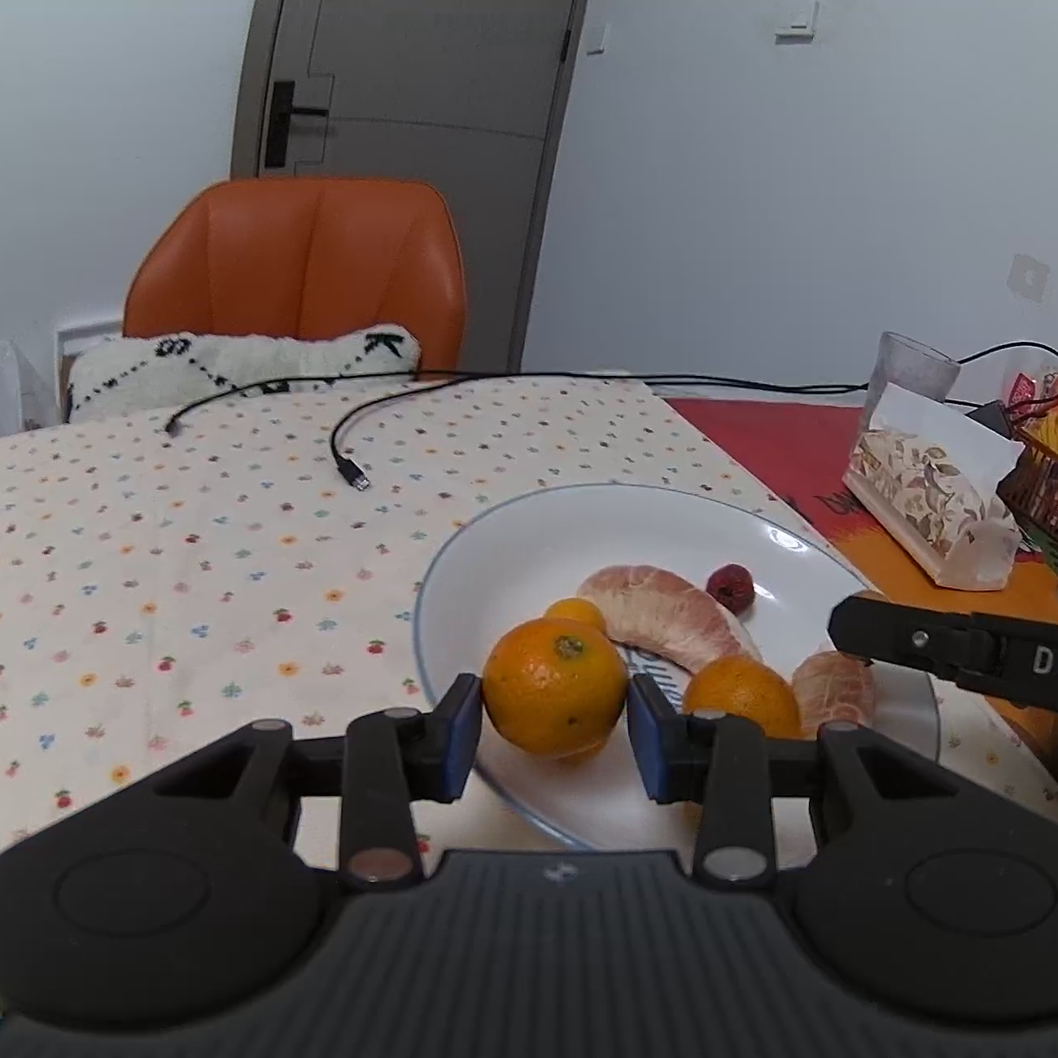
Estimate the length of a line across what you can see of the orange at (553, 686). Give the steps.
Real size ≈ 3.4 cm
Opposite edges: (542, 755), (564, 620)
Size in the image = √((564 - 542)² + (755 - 620)²) = 137 px
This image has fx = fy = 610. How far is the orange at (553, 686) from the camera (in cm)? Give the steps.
Distance from the camera = focal length · real size / size in the image = 610 · 3.4 / 137 = 15.1 cm
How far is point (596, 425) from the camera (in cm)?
45.9
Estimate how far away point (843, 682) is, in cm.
21.9
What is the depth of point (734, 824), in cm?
6.9
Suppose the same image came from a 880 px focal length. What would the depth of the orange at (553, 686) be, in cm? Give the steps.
Distance from the camera = focal length · real size / size in the image = 880 · 3.4 / 137 = 21.8 cm
